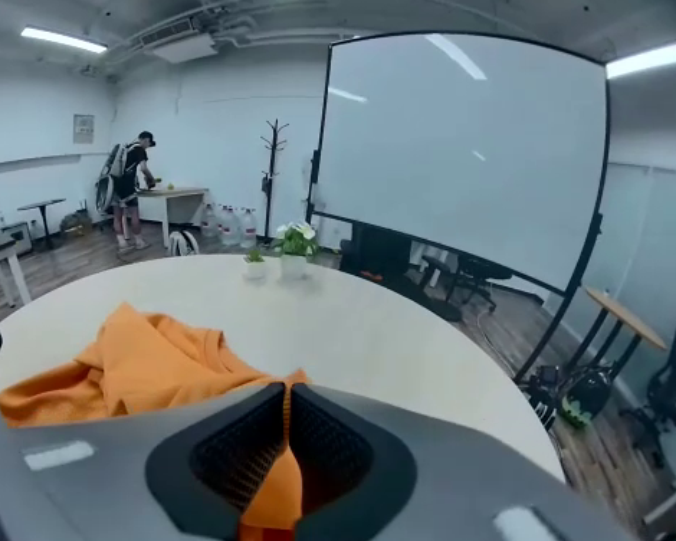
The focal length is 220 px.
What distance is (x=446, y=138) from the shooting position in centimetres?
75.0

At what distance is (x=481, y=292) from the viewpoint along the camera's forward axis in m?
2.606

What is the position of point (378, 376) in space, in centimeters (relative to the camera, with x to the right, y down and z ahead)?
(6.5, 15.6, 31.0)

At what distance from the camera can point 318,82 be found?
2.331 metres

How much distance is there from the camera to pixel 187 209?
296.8cm

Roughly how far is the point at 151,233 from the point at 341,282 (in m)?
3.639

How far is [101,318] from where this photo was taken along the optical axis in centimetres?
23.9

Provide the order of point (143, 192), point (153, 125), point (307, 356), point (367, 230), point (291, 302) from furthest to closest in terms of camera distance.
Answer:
point (153, 125), point (143, 192), point (367, 230), point (291, 302), point (307, 356)

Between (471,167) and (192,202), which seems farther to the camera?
(192,202)

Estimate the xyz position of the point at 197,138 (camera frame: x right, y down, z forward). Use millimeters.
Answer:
(-2023, -2055, 2581)

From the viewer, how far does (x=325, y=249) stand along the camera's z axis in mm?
3111

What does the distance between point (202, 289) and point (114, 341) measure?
0.253 meters

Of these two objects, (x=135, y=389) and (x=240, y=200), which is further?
(x=240, y=200)

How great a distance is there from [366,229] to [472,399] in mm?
1250

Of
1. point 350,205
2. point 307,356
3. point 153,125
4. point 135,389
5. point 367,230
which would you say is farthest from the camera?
point 153,125

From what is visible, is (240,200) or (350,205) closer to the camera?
(350,205)

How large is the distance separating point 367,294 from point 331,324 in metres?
0.178

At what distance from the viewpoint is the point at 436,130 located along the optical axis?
2.484 feet

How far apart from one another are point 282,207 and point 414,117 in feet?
7.733

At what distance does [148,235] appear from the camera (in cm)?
259.7

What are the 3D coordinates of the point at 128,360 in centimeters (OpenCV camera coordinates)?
(-22.5, 10.1, 15.9)

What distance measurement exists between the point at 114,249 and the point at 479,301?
479.6 centimetres

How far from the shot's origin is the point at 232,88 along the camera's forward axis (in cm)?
234.4
